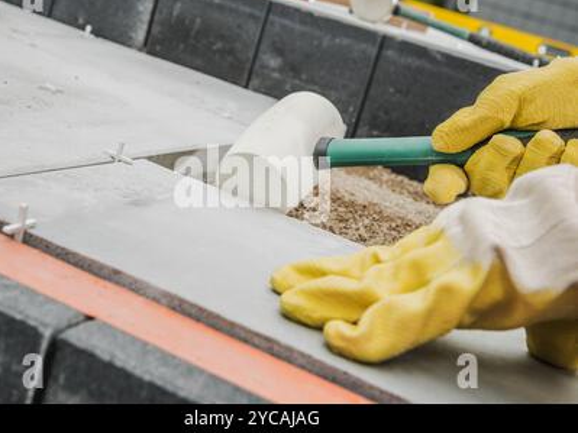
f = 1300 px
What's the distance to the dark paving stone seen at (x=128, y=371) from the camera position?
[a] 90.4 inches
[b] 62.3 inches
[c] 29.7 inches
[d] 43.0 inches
[d]
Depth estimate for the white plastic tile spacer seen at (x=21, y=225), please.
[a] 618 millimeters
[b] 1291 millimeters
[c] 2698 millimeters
[b]
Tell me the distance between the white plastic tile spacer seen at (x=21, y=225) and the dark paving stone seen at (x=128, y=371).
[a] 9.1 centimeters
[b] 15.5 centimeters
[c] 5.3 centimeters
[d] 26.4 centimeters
[d]
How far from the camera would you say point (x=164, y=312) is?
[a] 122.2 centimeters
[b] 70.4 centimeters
[a]
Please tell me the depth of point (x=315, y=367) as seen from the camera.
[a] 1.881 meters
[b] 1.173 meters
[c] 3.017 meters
[b]
